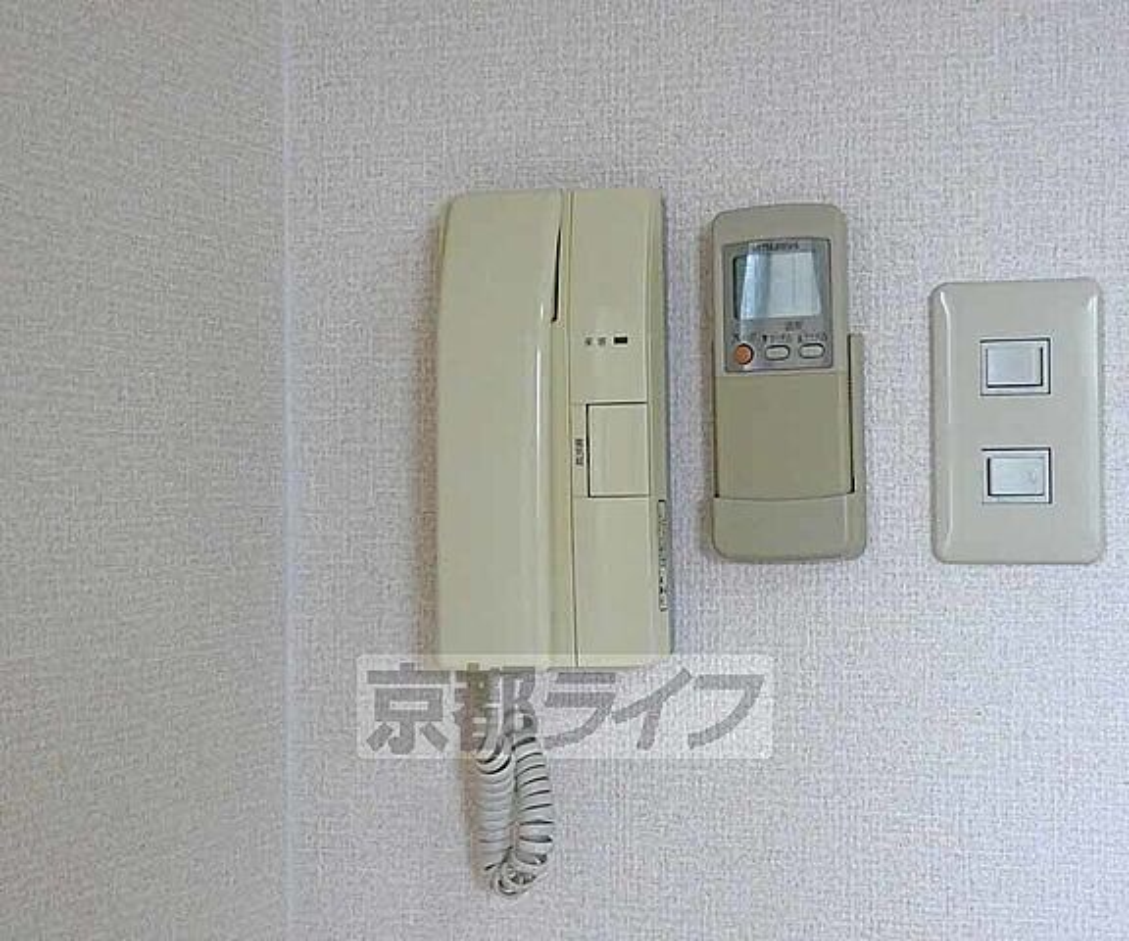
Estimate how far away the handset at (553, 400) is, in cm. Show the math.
Edges: (559, 190), (559, 660)
Actual span: about 20.4 cm
Apparent span = 660 - 190 = 470 px
Focal length: about 2070 px
Depth = focal length * actual span / apparent span = 2070 * 20.4 / 470 = 89.8 cm
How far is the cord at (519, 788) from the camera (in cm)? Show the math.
Edges: (513, 705), (517, 896)
Actual span: about 8.3 cm
Apparent span = sqrt((517 - 513)^2 + (896 - 705)^2) = 191 px
Depth = focal length * actual span / apparent span = 2070 * 8.3 / 191 = 90.0 cm
